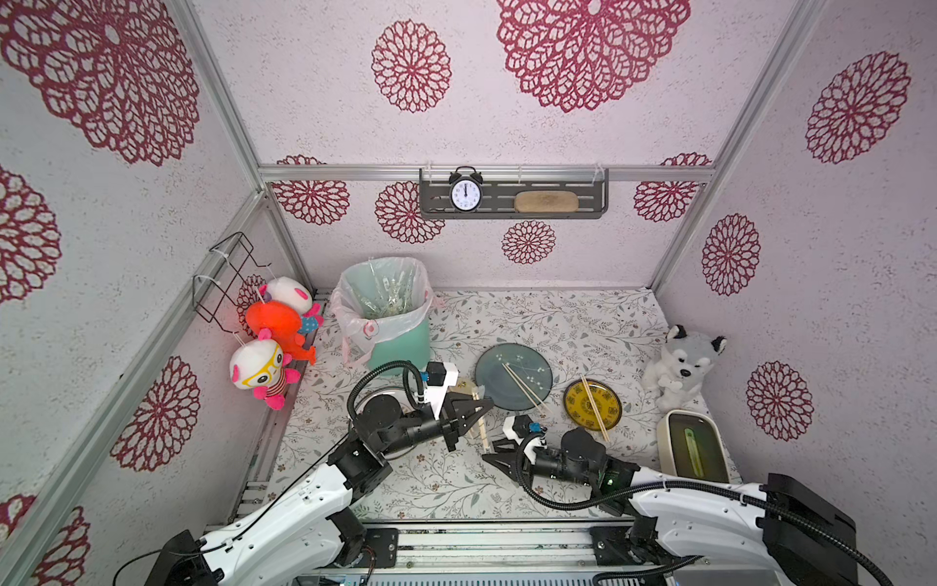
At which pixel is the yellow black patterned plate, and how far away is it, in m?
(578, 406), 0.963 m
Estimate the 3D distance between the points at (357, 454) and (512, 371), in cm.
53.9
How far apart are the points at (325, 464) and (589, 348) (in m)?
0.805
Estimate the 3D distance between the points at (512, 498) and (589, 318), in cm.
61.0
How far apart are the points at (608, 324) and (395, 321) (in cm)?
69.3
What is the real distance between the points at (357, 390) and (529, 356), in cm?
64.3
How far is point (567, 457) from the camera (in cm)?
60.9
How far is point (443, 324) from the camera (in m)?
1.147
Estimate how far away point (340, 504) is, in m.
0.533
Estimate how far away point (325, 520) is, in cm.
64.6
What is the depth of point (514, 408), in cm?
94.7
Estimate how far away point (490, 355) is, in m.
1.052
